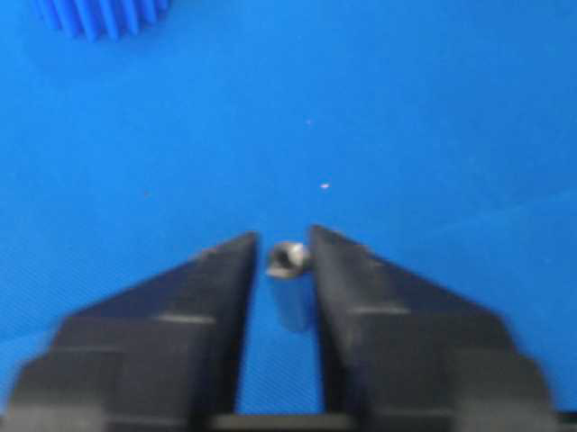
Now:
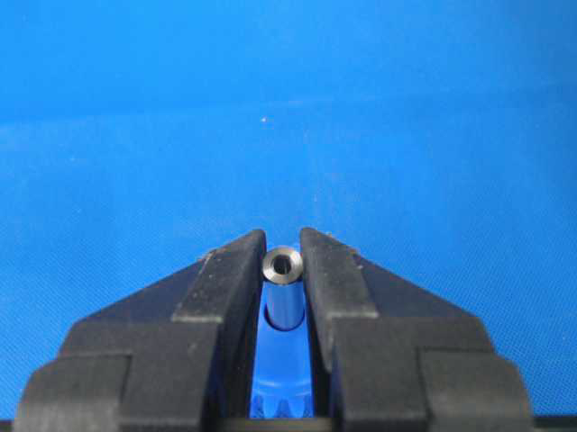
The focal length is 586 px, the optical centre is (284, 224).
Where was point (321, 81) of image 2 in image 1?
out of view
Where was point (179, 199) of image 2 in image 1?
out of view
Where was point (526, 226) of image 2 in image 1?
out of view
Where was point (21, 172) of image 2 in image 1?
out of view
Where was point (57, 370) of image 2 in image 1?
on the gripper
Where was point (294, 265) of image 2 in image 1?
moved
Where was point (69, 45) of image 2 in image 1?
out of view
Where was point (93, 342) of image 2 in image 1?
on the gripper
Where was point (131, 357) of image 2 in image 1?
on the gripper
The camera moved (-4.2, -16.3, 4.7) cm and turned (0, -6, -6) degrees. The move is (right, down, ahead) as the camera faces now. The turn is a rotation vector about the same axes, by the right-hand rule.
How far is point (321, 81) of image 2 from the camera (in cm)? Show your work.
Same point in image 1: out of view, so can't triangulate
Depth by eye ≈ 29.2 cm
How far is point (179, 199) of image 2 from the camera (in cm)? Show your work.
Same point in image 1: out of view, so can't triangulate
Depth by eye ≈ 26.1 cm
